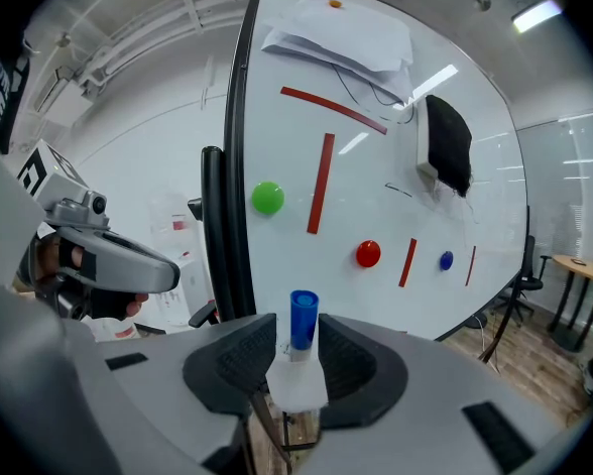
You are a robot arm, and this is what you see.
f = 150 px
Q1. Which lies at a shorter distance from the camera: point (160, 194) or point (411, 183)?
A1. Point (411, 183).

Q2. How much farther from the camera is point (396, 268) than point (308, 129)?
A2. 31 mm.

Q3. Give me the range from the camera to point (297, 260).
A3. 154 mm.

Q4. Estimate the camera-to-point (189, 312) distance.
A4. 829 mm.

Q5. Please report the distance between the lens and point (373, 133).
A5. 146 mm.

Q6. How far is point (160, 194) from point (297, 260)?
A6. 1156 mm.

